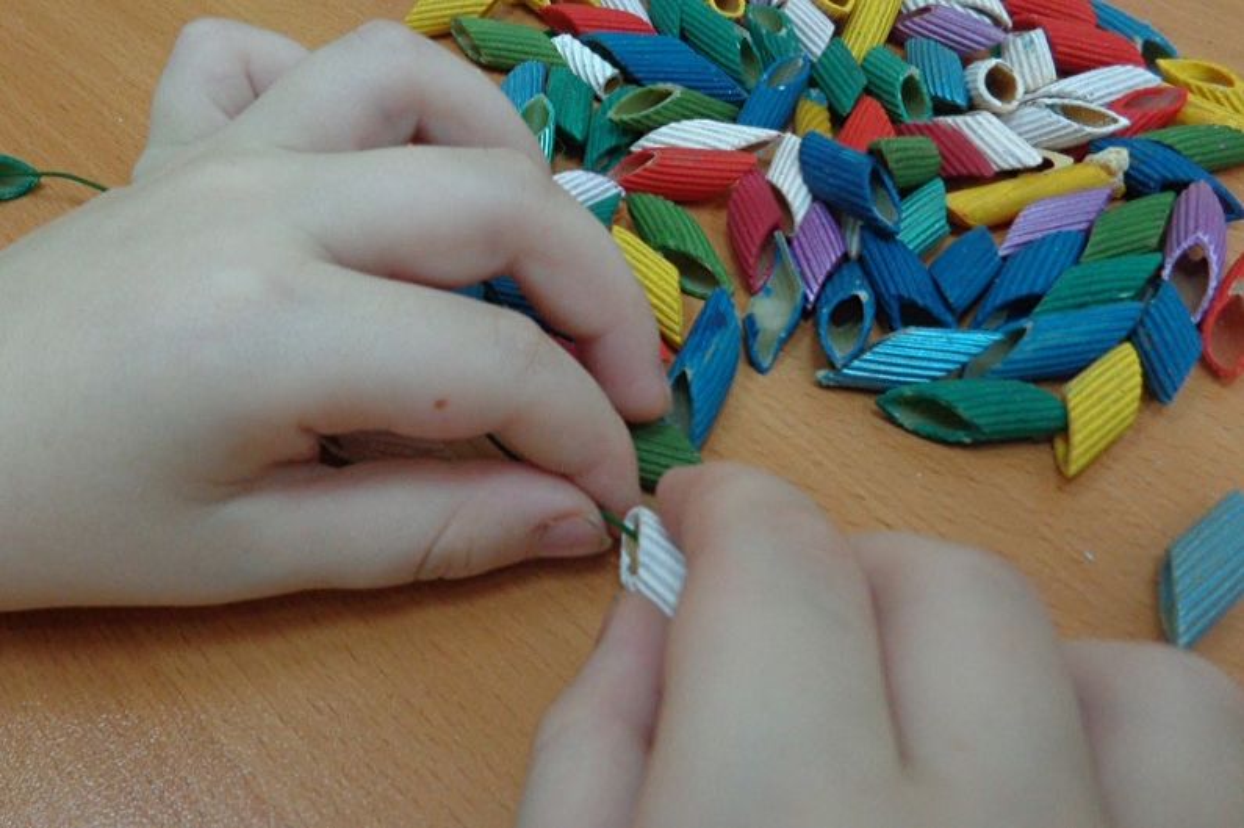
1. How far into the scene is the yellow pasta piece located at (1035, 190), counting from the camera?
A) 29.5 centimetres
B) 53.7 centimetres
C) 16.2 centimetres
A) 29.5 centimetres
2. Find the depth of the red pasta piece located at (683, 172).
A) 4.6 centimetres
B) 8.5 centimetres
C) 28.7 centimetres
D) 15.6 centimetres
C) 28.7 centimetres
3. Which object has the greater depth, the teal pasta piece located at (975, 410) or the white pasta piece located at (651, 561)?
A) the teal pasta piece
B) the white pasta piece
A) the teal pasta piece
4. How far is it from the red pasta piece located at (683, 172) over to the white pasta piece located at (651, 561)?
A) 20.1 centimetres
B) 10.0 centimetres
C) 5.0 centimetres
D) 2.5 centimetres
B) 10.0 centimetres
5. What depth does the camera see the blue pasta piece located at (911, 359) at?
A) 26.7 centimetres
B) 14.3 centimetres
A) 26.7 centimetres
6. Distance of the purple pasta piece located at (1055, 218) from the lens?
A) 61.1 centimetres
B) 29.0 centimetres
B) 29.0 centimetres
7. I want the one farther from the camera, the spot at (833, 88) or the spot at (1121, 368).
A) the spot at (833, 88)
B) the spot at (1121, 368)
A) the spot at (833, 88)
